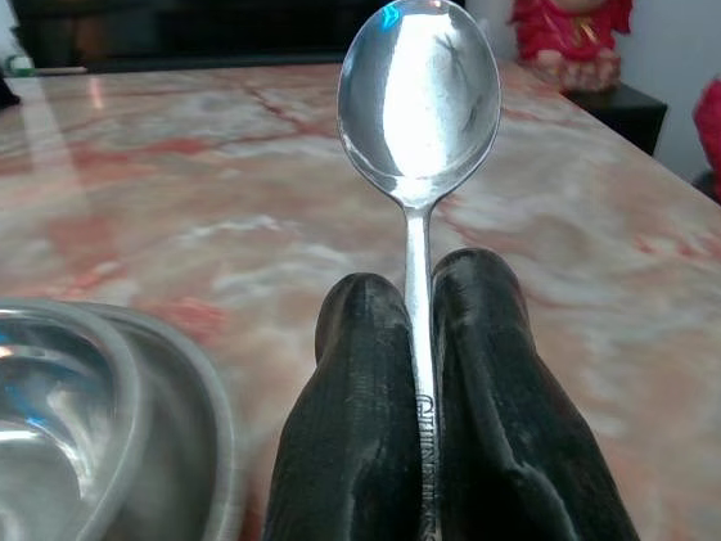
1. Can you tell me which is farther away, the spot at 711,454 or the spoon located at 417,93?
the spot at 711,454
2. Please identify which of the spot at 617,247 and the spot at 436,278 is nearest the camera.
the spot at 436,278
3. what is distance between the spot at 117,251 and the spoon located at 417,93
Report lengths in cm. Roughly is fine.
25 centimeters
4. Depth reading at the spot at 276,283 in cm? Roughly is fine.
28 centimeters
